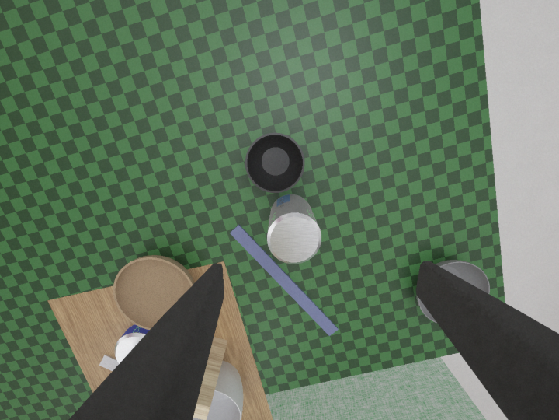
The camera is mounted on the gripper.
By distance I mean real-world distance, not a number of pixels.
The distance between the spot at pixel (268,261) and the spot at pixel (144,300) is 22.5 centimetres.
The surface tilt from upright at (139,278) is 61 degrees.
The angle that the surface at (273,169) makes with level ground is 0 degrees.
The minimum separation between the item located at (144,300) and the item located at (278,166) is 17.7 centimetres.
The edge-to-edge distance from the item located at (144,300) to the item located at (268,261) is 8.9 centimetres.
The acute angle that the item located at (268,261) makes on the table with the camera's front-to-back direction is 42 degrees.
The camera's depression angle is 76 degrees.
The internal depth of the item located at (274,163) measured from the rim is 3.8 centimetres.
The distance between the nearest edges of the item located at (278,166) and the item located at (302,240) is 1.3 centimetres.
